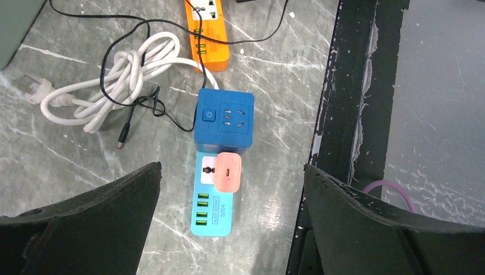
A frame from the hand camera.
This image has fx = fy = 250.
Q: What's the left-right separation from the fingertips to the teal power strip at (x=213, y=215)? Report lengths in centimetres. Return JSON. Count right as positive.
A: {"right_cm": -2.9}
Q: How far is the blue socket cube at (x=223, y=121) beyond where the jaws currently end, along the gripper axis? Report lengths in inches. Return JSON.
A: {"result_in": 3.7}
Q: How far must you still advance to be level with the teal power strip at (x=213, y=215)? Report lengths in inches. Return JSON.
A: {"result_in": 1.4}
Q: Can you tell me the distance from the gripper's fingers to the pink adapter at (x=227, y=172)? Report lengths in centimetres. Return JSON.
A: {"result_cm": 11.7}
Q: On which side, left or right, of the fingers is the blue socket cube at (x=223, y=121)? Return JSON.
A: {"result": "left"}
